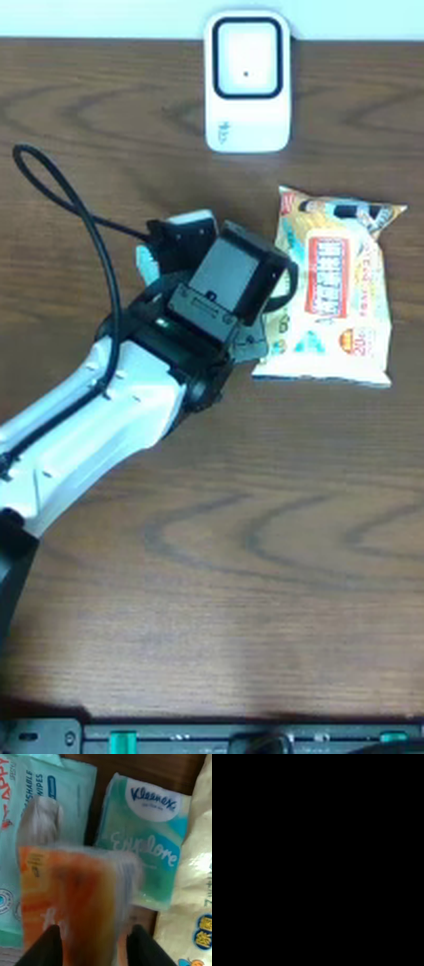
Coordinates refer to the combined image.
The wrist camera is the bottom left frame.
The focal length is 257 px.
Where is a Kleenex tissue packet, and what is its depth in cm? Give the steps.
Pixel: (146, 825)
Opposite edges: (98, 832), (180, 852)
Span in the image = sqrt((180 - 98)^2 + (852 - 832)^2) = 84 px
Actual span: about 5.1 cm
Depth = focal length * actual span / span in the image = 257 * 5.1 / 84 = 15.6 cm
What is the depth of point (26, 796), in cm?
13.9
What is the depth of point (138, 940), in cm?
8.0
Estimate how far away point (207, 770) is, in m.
0.166
